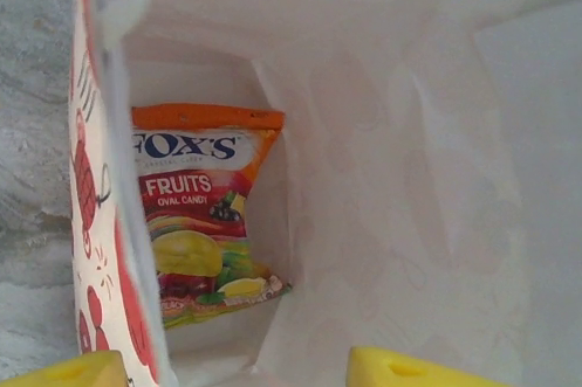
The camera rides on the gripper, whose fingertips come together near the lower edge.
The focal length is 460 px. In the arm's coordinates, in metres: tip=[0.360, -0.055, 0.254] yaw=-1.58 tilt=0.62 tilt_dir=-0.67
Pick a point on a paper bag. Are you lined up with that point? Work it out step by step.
Paper bag: pixel (409, 154)
Going straight down, the gripper lands at: (91, 262)
Offset right in the image ≈ 0.123 m
Offset up in the image ≈ 0.060 m
Image right, in the arm's axes = (cos(yaw), sin(yaw)) = (cos(-1.58), sin(-1.58)) = (-0.009, -1.000)
Image up, in the arm's axes = (-sin(yaw), cos(yaw)) = (1.000, -0.009)
Move = offset right × image right + offset up × image up = 0.123 × (-0.009, -1.000) + 0.060 × (1.000, -0.009) = (0.059, -0.124) m
New position = tip + move = (0.360, -0.055) + (0.059, -0.124) = (0.419, -0.179) m
Distance to move = √(0.059² + (-0.124)²) = 0.137 m
Lined up (within 0.02 m)? 0.137 ≥ 0.02, so no
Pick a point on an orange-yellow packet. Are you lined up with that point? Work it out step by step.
Orange-yellow packet: pixel (199, 212)
Going straight down, the gripper lands at: (91, 262)
Offset right in the image ≈ 0.058 m
Offset up in the image ≈ 0.035 m
Image right, in the arm's axes = (cos(yaw), sin(yaw)) = (cos(-1.58), sin(-1.58)) = (-0.009, -1.000)
Image up, in the arm's axes = (-sin(yaw), cos(yaw)) = (1.000, -0.009)
Move = offset right × image right + offset up × image up = 0.058 × (-0.009, -1.000) + 0.035 × (1.000, -0.009) = (0.034, -0.058) m
New position = tip + move = (0.360, -0.055) + (0.034, -0.058) = (0.394, -0.113) m
Distance to move = √(0.034² + (-0.058)²) = 0.067 m
Lined up (within 0.02 m)? 0.067 ≥ 0.02, so no
